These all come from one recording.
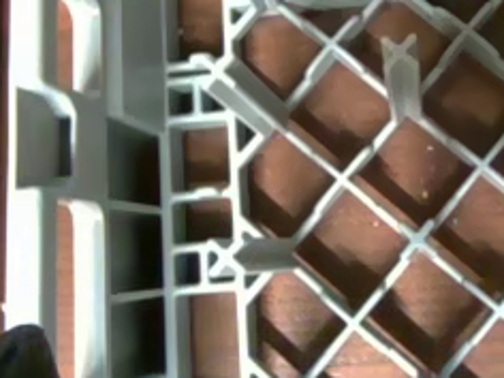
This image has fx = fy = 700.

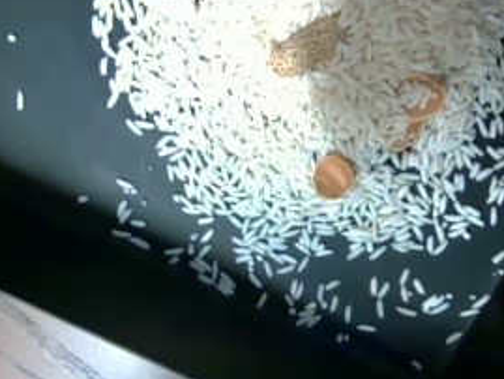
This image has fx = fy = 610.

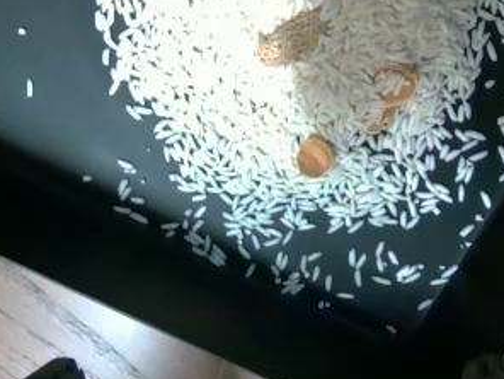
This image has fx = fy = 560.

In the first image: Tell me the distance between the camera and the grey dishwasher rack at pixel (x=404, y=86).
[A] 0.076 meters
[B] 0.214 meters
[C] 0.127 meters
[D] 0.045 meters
B
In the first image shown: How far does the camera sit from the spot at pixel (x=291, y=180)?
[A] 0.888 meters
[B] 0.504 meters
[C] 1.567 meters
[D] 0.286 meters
D
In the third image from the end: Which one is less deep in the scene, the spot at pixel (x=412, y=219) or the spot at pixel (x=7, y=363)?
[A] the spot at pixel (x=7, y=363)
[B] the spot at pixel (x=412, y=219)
A
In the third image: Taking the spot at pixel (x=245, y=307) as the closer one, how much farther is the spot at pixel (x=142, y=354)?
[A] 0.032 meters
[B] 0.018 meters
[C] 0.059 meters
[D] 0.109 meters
A
